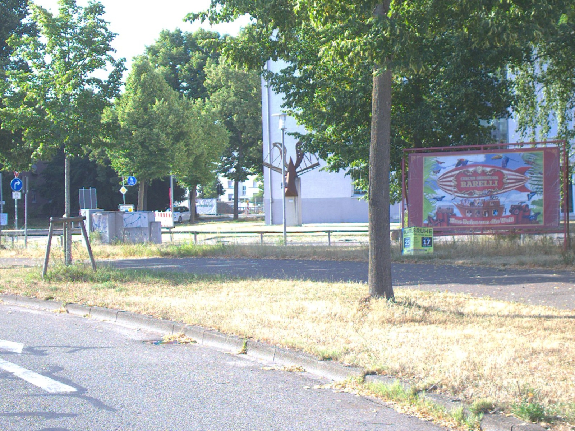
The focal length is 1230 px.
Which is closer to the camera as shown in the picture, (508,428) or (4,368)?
(508,428)

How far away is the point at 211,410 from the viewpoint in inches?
362

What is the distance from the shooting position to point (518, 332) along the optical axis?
1379cm

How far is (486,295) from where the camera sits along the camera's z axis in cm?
1873

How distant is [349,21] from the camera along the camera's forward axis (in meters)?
13.9

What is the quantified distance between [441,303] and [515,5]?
5431 millimetres

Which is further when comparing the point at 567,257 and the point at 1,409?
the point at 567,257

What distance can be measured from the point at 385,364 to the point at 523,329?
3.86m

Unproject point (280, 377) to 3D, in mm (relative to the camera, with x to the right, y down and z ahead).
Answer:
(-66, 1455, 11147)

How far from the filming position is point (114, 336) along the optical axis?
15053 millimetres

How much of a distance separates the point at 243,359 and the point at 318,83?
16.3 metres

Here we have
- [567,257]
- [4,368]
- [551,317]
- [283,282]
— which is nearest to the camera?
[4,368]

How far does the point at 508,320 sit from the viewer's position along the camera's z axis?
49.0 feet

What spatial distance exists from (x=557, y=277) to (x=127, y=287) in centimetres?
769

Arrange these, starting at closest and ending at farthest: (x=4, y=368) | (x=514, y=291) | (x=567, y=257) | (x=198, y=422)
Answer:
(x=198, y=422) → (x=4, y=368) → (x=514, y=291) → (x=567, y=257)

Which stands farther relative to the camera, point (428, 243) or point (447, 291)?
point (428, 243)

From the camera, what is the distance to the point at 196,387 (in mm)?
10470

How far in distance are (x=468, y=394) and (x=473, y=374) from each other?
95 cm

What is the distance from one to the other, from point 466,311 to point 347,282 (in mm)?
6352

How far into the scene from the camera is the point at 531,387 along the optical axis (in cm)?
929

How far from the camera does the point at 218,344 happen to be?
44.1ft

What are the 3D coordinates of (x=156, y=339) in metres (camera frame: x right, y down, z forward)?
(-1.57, 1.48, 14.73)

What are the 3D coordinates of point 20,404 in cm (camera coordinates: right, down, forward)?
(-209, 147, 962)
